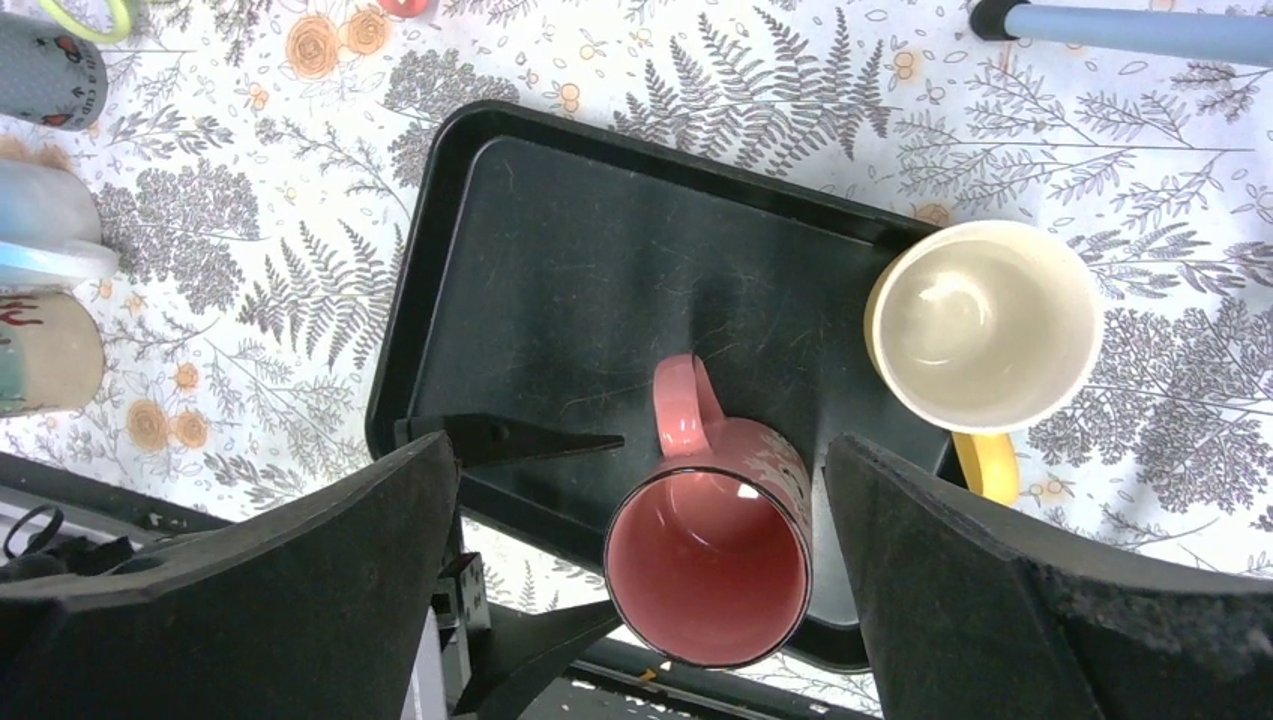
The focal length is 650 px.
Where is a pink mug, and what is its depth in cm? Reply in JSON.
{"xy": [709, 539], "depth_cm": 31.3}
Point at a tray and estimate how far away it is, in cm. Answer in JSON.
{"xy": [607, 254], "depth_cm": 38.1}
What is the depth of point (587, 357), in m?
0.391
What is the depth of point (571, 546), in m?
0.390
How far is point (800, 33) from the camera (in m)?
0.342
